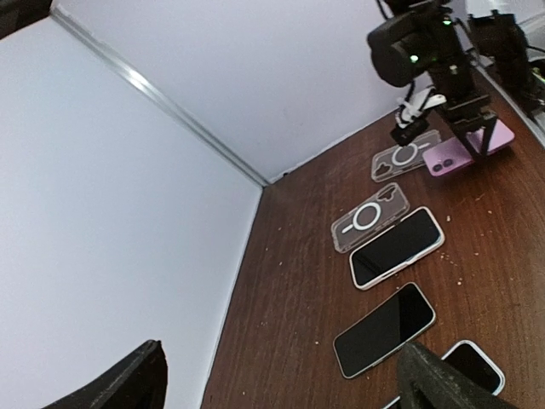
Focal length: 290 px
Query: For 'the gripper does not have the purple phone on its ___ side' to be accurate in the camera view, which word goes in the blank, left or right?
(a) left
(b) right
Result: a
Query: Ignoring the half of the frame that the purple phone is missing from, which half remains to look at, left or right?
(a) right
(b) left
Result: a
